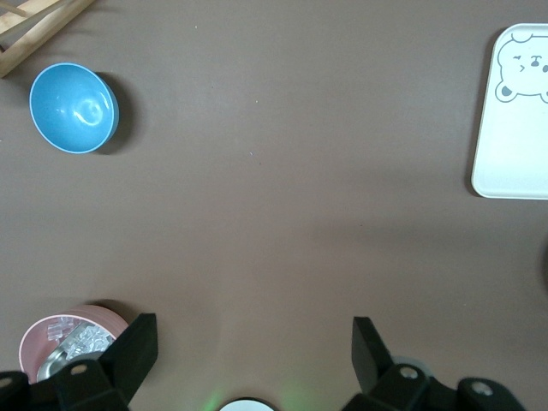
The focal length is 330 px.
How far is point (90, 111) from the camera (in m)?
0.551
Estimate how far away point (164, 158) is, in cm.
57.8
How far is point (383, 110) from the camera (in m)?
0.544
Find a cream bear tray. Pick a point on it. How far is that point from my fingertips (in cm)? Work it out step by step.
Where the fingertips would meet: at (255, 334), depth: about 16.4 cm
Cream bear tray: at (514, 128), depth: about 53.7 cm
Ahead = object depth - fingertip depth = 53.7 - 16.4 = 37.3 cm
Right of the fingertips: about 39.8 cm
Down from the fingertips: about -19.4 cm
Distance = sqrt(ahead^2 + right^2 + down^2) = sqrt(37.3^2 + 39.8^2 + (-19.4)^2) = 57.9 cm
